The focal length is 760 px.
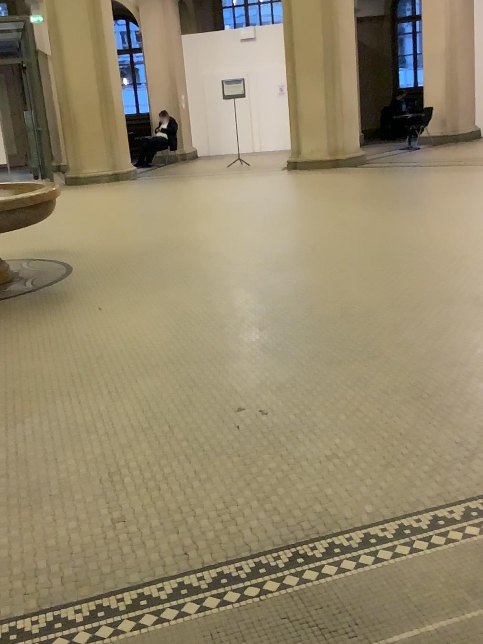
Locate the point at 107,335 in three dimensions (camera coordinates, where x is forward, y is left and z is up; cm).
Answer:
(479, 85, -9)

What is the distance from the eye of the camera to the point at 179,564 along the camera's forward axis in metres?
2.44

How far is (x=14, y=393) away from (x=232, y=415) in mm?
1253

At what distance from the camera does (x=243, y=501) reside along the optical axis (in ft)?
9.14

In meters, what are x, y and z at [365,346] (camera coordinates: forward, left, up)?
(4.22, -0.68, -0.14)

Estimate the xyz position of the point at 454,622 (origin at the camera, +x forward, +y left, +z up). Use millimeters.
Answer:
(2081, -566, -797)

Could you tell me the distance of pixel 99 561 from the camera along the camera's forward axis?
2484 millimetres

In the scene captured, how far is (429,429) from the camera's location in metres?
3.19

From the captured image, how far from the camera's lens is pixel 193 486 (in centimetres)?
292

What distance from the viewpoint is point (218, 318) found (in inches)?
195

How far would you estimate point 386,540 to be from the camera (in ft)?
8.09

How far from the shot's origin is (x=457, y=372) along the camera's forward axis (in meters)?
3.76

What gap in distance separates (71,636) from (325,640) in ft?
2.29

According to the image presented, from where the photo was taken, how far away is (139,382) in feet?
13.2

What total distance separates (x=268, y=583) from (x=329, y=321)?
100 inches
